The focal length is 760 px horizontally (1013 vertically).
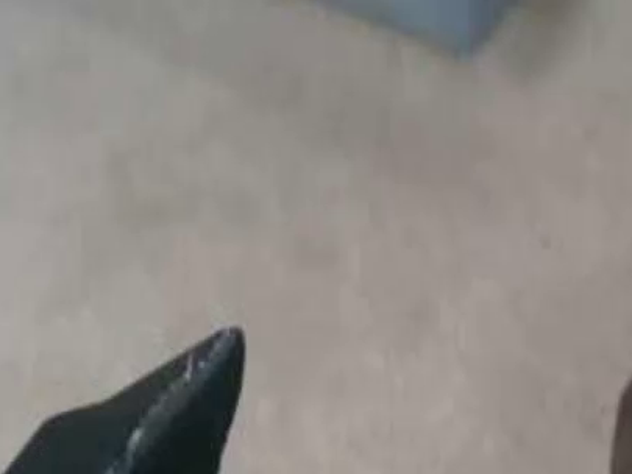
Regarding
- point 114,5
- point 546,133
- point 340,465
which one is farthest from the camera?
point 114,5

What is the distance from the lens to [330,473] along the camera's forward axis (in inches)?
18.49

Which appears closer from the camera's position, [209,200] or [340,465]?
[340,465]

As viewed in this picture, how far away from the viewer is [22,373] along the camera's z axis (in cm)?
54.8

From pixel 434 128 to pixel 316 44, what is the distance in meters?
0.129

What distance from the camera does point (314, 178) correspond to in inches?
23.69

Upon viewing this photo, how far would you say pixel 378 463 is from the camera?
0.466 m

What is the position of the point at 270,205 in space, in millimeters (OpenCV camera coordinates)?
(-30, -17, 593)

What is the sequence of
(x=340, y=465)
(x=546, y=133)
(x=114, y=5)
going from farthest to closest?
1. (x=114, y=5)
2. (x=546, y=133)
3. (x=340, y=465)

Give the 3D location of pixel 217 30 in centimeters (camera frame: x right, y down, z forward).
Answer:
(-7.9, -13.1, 70.7)

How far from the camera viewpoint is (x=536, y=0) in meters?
0.670

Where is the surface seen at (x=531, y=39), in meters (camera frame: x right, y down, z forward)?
(0.183, -0.126, 0.647)

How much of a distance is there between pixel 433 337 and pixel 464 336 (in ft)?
0.069

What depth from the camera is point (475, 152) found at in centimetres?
59.2

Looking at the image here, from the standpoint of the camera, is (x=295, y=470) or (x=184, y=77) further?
(x=184, y=77)

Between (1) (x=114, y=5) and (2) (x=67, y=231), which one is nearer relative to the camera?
(2) (x=67, y=231)

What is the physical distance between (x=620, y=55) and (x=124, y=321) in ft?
1.370

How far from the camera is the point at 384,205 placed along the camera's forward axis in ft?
1.892

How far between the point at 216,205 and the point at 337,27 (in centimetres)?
17.5

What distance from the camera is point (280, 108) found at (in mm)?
646

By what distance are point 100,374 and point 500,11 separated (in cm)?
38.1

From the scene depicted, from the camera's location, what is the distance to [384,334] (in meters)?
0.517

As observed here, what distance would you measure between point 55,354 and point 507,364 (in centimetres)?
30.1
